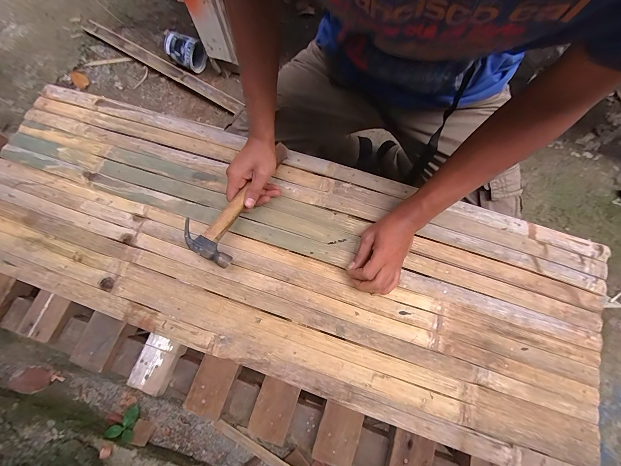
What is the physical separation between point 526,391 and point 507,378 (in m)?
0.03

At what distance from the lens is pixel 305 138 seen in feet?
2.09

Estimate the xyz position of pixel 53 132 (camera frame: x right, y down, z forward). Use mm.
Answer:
(-510, -199, 546)

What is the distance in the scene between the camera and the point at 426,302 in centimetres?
45.2

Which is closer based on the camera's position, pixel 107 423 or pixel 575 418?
pixel 575 418

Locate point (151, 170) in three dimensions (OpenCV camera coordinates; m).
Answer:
(-0.307, -0.121, 0.531)

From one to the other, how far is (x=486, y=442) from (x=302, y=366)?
282mm

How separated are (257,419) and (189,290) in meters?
0.23

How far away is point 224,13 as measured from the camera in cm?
87.8

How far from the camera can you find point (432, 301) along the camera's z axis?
0.45 metres

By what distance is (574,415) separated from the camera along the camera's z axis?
40.8 cm

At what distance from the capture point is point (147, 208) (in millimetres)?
504

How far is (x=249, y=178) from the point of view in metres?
0.47

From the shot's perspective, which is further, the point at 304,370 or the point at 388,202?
the point at 388,202

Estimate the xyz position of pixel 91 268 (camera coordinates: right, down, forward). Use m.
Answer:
(-0.377, 0.061, 0.473)

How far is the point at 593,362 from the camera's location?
0.42 meters

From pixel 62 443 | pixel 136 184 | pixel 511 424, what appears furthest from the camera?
pixel 62 443

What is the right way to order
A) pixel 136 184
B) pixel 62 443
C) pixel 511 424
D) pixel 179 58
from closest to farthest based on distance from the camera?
pixel 511 424
pixel 136 184
pixel 62 443
pixel 179 58

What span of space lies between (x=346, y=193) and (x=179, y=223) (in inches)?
12.24

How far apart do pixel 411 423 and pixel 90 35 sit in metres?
1.78

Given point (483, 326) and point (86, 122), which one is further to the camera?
point (86, 122)

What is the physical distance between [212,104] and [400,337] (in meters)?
1.11

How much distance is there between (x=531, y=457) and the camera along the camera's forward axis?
39.0cm
